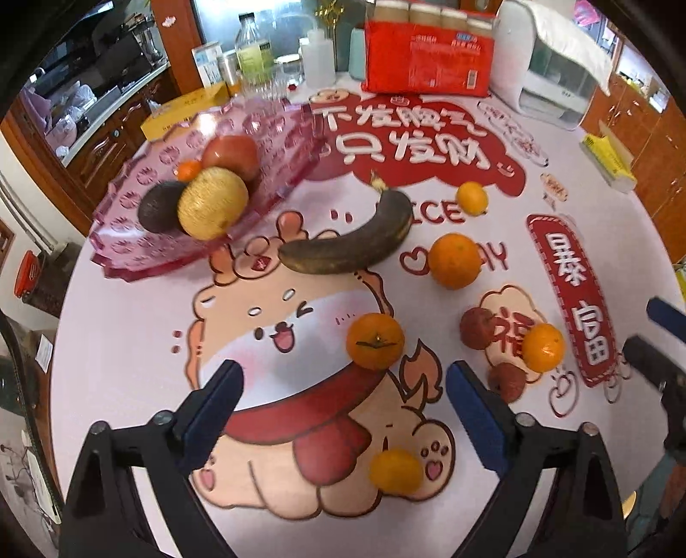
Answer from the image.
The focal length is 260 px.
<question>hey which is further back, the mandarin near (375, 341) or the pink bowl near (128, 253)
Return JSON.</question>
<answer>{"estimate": "pink bowl"}</answer>
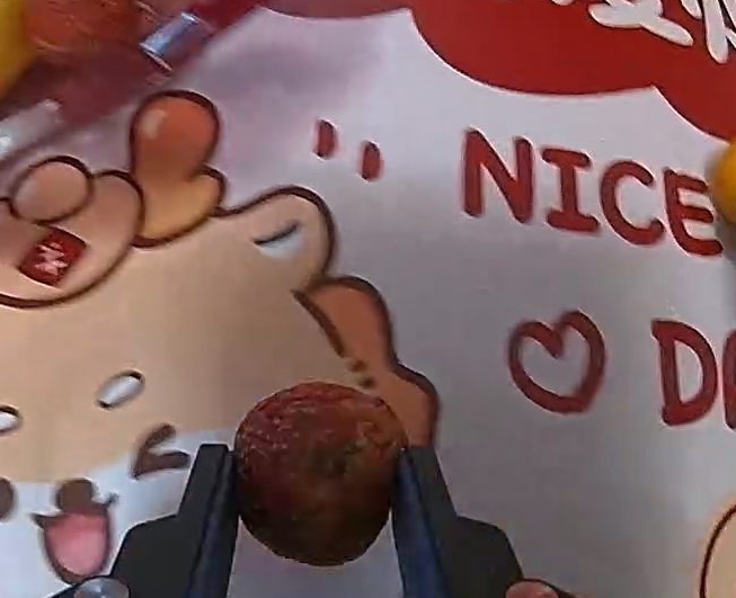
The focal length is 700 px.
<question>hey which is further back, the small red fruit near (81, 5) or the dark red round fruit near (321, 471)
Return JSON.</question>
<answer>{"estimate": "small red fruit"}</answer>
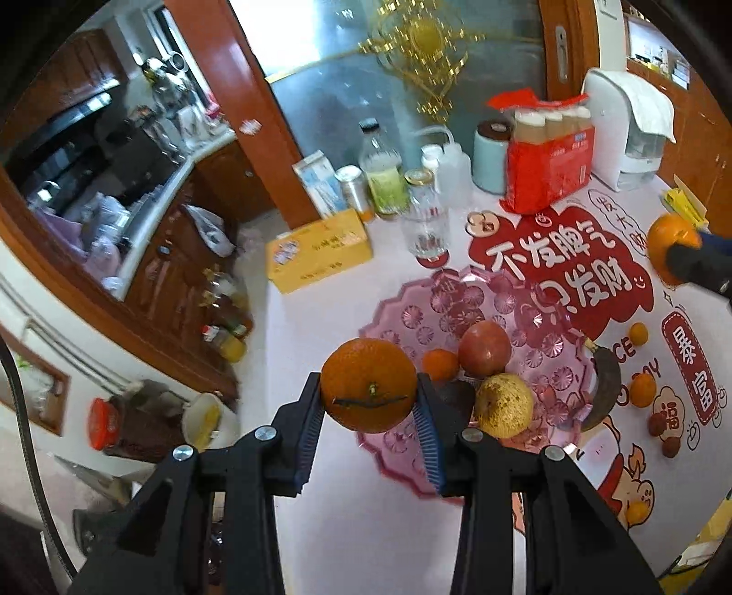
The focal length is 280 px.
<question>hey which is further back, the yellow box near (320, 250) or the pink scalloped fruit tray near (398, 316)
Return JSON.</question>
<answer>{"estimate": "yellow box"}</answer>
